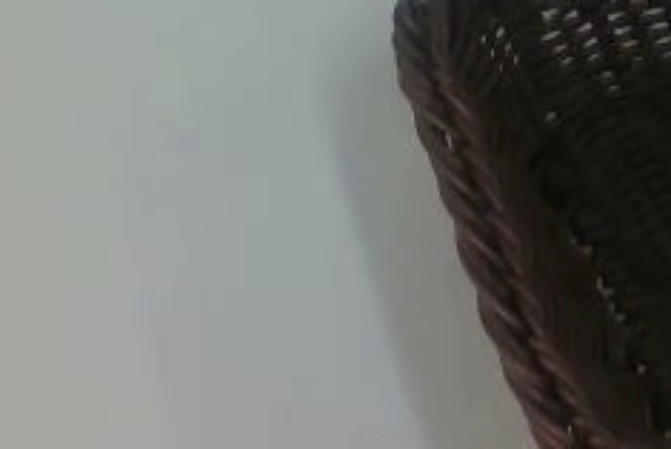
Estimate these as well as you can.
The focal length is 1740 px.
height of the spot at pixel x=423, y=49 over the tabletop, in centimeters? 6.9 cm
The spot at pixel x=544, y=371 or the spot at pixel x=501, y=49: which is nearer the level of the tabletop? The spot at pixel x=501, y=49
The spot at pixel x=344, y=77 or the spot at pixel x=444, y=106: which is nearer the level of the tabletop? The spot at pixel x=344, y=77
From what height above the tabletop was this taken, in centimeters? 45.2 cm
